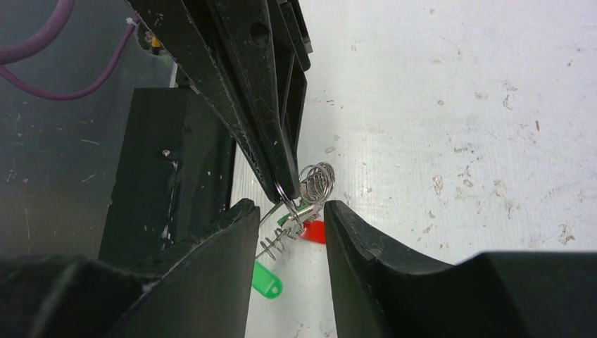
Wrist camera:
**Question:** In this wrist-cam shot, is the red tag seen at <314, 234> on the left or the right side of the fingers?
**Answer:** For the red tag seen at <314, 234>, it's right.

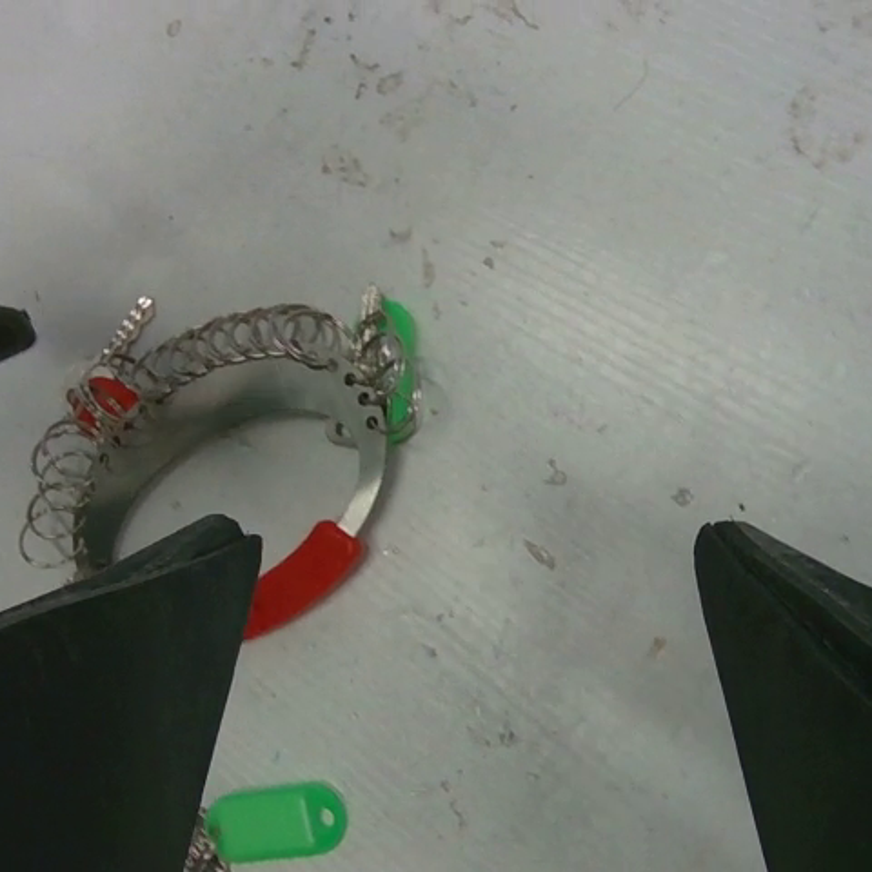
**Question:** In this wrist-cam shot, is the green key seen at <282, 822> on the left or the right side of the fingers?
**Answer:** For the green key seen at <282, 822>, it's left.

